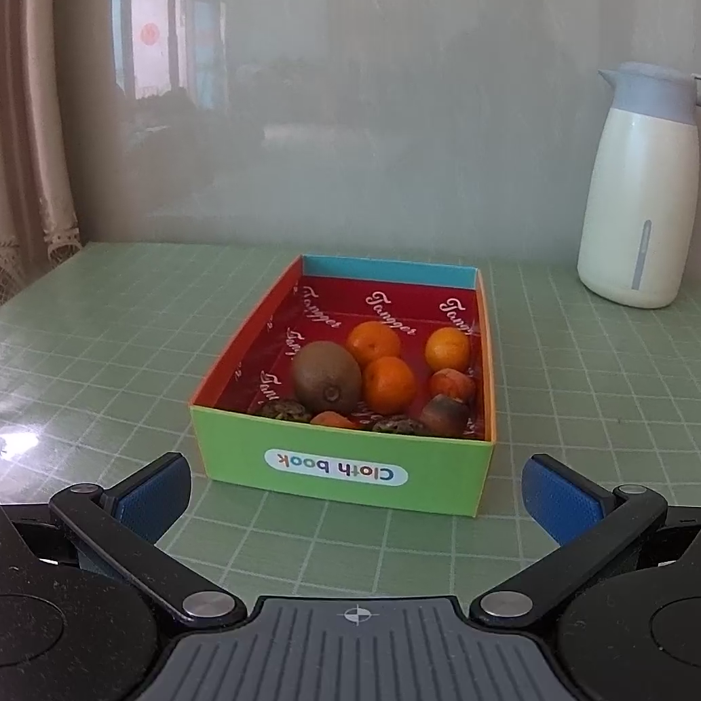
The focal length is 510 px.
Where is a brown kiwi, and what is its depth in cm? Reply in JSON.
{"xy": [326, 376], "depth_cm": 32.5}
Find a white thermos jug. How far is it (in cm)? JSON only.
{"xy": [642, 193], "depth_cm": 44.6}
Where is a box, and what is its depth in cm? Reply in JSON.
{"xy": [326, 294], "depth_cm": 47.7}
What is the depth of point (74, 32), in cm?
58.1
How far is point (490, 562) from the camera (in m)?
0.24
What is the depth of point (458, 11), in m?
0.50
